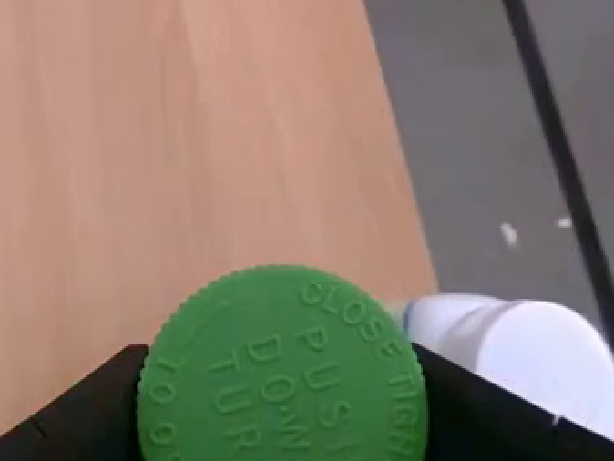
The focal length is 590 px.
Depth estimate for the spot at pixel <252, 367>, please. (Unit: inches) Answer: 3.4
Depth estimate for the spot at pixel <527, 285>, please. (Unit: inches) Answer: 60.1
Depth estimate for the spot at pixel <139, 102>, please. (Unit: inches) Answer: 8.2
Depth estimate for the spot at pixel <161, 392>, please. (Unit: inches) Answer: 3.3
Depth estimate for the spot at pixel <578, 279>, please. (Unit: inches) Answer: 62.6
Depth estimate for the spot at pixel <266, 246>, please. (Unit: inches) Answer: 8.4
